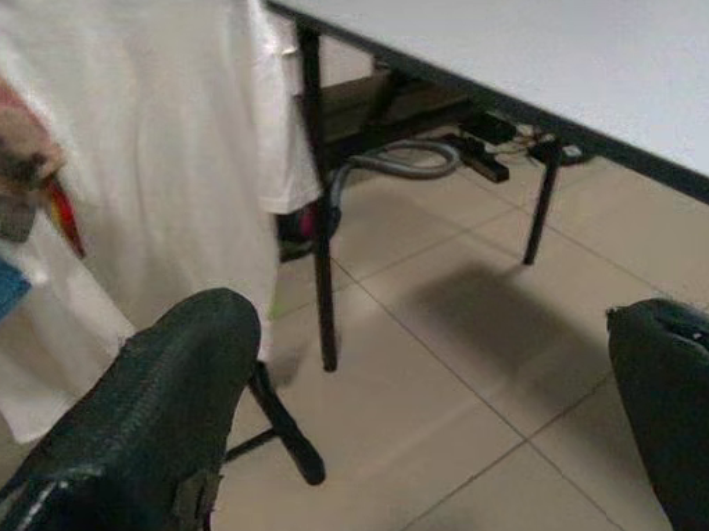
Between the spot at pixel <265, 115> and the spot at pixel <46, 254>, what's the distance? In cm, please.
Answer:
25.5
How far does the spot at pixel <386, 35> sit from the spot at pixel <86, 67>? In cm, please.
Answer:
31.4
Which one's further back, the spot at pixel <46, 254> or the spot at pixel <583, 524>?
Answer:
spot at pixel <583, 524>
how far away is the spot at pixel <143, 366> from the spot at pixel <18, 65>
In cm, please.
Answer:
61.7
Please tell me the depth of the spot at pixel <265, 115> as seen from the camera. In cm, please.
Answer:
60.7
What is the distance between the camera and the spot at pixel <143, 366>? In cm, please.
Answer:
7.2
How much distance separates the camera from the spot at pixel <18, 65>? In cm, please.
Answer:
57.1
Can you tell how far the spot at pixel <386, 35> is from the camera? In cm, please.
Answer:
53.9
